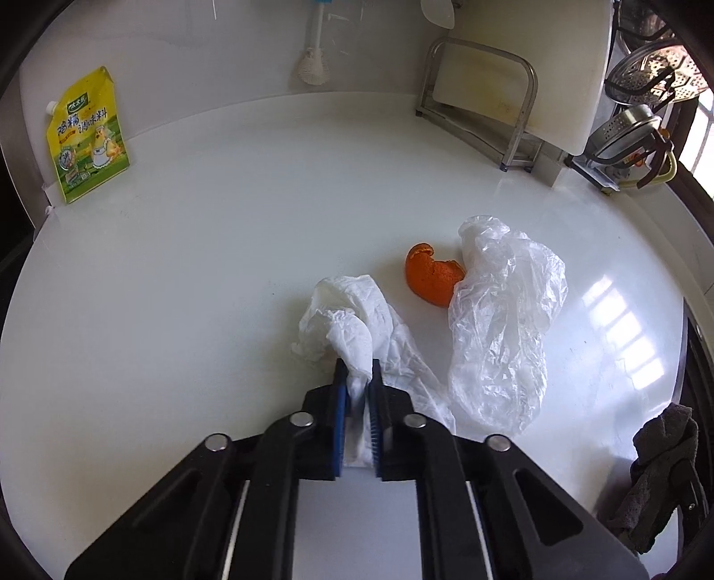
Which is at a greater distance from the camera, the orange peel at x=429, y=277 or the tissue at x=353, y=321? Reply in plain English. The orange peel is more distant.
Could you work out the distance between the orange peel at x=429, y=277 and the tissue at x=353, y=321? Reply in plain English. roughly 2.3 inches
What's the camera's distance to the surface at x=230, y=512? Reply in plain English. Roughly 2.0 inches.
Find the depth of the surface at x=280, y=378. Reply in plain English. The surface at x=280, y=378 sits about 5.0 inches away.
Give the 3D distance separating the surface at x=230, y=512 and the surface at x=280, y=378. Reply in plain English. I'd say 3.1 inches.
